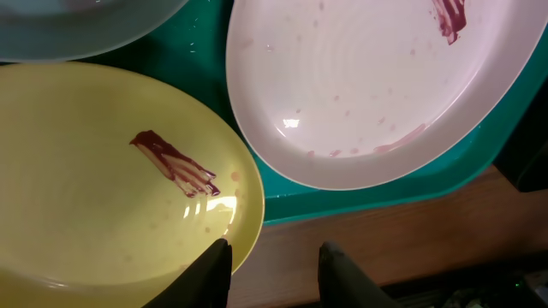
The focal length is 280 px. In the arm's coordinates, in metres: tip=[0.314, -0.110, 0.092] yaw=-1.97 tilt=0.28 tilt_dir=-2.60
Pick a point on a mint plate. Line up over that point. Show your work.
Mint plate: at (78, 26)
Spot straight below the gripper: (242, 136)
Error right in the image ~ -0.067 m
Error up in the image ~ 0.059 m
Image right, in the arm's axes = (cos(yaw), sin(yaw)) = (cos(-1.97), sin(-1.97)) = (-0.389, -0.921)
Image up, in the arm's axes = (-sin(yaw), cos(yaw)) = (0.921, -0.389)
Move = error right * image right + error up * image up = -0.067 * (-0.389, -0.921) + 0.059 * (0.921, -0.389) = (0.080, 0.039) m
New position = tip + move = (0.314, -0.110) + (0.080, 0.039) = (0.394, -0.071) m
Distance to move = sqrt(0.080**2 + 0.039**2) = 0.089 m
Lined up to begin with (within 0.02 m)? 0.089 >= 0.02, so no
